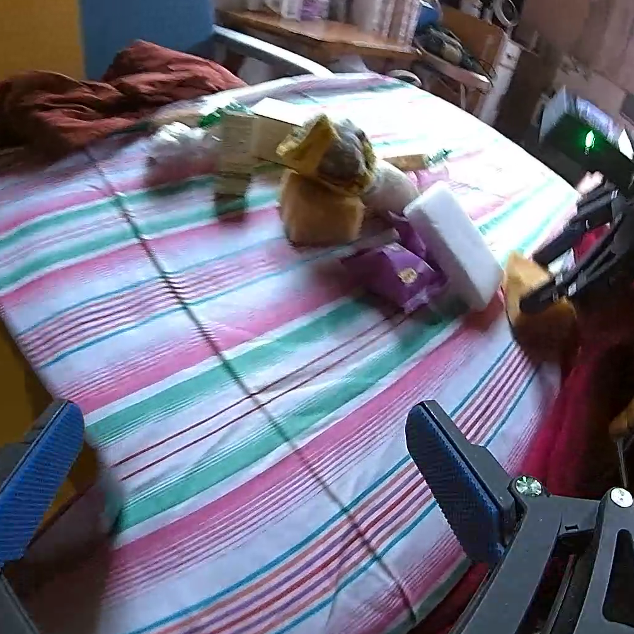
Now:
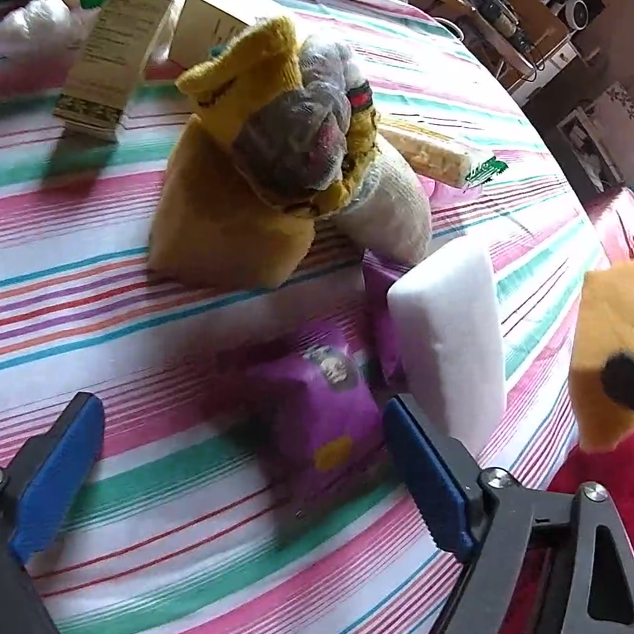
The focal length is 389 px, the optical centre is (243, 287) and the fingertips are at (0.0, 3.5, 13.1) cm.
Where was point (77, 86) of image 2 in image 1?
[226, 165]
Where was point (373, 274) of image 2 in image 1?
[398, 223]
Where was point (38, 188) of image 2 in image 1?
[216, 221]
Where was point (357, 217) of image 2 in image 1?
[378, 196]
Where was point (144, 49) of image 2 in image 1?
[250, 144]
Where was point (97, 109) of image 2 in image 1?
[243, 175]
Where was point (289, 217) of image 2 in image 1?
[350, 195]
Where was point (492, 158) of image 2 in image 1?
[441, 149]
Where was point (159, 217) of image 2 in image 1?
[290, 215]
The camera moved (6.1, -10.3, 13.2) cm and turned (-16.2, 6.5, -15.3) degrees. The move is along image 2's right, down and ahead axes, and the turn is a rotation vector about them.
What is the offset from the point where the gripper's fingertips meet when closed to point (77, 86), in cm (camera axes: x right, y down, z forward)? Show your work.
In image 1: (226, 165)
Lens distortion: too large to triangulate
Depth by eye ≈ 13.8 cm
Right of the camera ≈ -7.1 cm
Down from the camera ≈ -8.6 cm
From the fingertips = (right, down, depth) − fingertips = (-7.1, -8.6, 13.8) − (0.0, 3.5, 13.1) = (-7.1, -12.1, 0.7) cm
Between the fingers? no
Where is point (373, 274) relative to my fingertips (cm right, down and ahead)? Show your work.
In image 1: (398, 223)
Lens distortion: small
Corrected for the turn = (398, 223) rotated by (16.2, -6.5, 15.3) degrees = (385, 149)
Shift in y = 149 − 274 = -125 px
Pixels from centre = 149 − 287 = -138 px
Depth = (focal length × move down − pixels from centre × move ahead) ÷ shift = (389 × (-10.3) − (-138) × 13.2) ÷ (-125) = (-4006.7 − (-1821.6)) ÷ (-125) = -2185.1 ÷ (-125) = 17.5 cm
Right of the camera ≈ 6.1 cm
Down from the camera ≈ -0.6 cm
From the fingertips = (right, down, depth) − fingertips = (6.1, -0.6, 17.5) − (0.0, 3.5, 13.1) = (6.1, -4.1, 4.4) cm
Between the fingers? no
